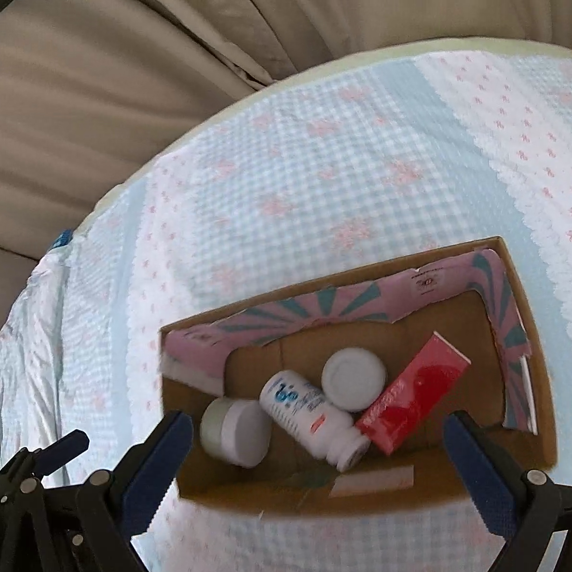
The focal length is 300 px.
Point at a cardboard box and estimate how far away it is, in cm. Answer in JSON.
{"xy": [290, 483], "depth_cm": 24.5}
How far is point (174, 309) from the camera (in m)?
0.392
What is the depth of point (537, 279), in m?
0.232
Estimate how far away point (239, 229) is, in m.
0.377
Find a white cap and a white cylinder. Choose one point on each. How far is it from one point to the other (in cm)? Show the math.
White cap: pixel (354, 374), depth ≈ 24.5 cm
White cylinder: pixel (295, 403), depth ≈ 24.9 cm
Gap in the image plane ≈ 5.6 cm
Depth gap = 24.9 - 24.5 = 0.4 cm
Total distance = √(gap in the image plane² + depth gap²) = √(5.6² + 0.4²) = 5.6 cm
